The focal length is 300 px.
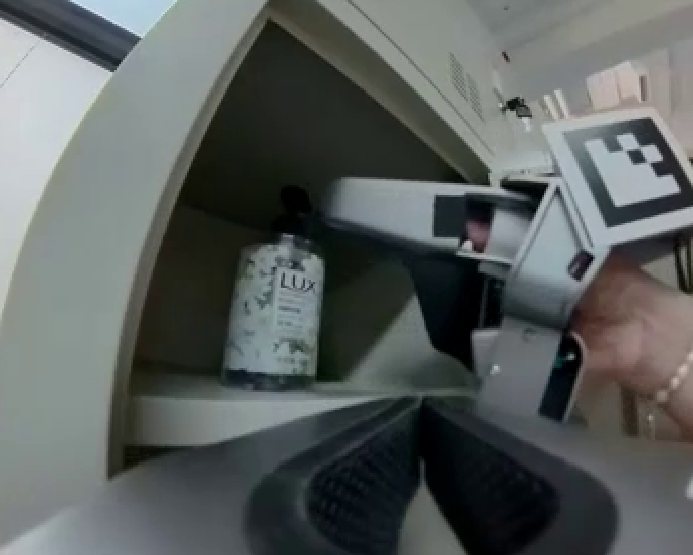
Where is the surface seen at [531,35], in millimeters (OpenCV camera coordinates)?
(987, -1371, 1182)

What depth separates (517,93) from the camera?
48.1cm

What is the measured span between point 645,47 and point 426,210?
6.658 ft

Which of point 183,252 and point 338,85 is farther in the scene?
point 183,252

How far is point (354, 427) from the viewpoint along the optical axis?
0.087 m

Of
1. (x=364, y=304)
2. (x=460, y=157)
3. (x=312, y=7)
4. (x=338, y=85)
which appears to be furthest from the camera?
(x=364, y=304)

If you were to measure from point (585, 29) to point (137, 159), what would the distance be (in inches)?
80.90

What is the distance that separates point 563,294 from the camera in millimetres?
98

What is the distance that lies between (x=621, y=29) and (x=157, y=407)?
6.779ft

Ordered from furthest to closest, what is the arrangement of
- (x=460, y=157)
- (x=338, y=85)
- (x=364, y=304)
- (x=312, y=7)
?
(x=364, y=304), (x=460, y=157), (x=338, y=85), (x=312, y=7)

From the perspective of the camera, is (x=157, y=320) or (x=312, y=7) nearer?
(x=312, y=7)

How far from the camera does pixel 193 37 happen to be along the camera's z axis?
0.089m

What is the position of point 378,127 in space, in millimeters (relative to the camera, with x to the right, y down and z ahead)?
(24, -127, 237)

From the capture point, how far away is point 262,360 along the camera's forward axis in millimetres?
214

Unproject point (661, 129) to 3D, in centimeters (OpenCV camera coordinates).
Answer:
(14.3, -6.7, 8.3)

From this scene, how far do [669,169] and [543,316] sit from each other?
0.088 metres

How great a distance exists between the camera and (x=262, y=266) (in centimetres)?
23.1

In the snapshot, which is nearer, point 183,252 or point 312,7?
point 312,7

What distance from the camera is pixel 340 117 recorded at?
0.234 m

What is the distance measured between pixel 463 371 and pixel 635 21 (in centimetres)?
197.9

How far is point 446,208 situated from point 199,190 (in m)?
0.371

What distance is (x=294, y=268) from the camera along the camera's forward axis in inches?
9.21

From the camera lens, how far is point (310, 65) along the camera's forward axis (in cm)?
18.1
